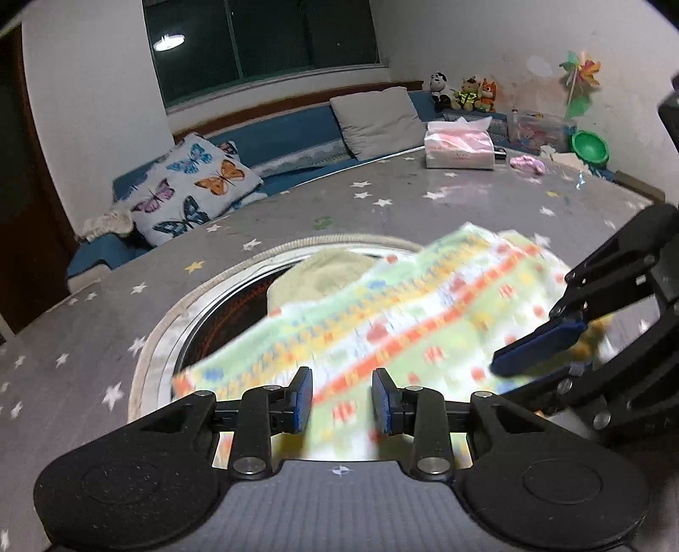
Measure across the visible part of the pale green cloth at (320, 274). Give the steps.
True span ≈ 9.7 cm
Endpoints: (267, 305), (359, 253)
Apparent span = sqrt((359 - 267)^2 + (305 - 253)^2) = 106 px
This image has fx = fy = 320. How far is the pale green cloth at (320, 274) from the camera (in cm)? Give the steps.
Depth = focal length * true span / apparent span = 320 * 9.7 / 106 = 29.3 cm
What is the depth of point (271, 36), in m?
1.882
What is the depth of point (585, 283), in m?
0.138
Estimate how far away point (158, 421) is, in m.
0.075
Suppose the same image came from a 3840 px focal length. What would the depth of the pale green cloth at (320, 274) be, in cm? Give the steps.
Depth = focal length * true span / apparent span = 3840 * 9.7 / 106 = 351.4 cm
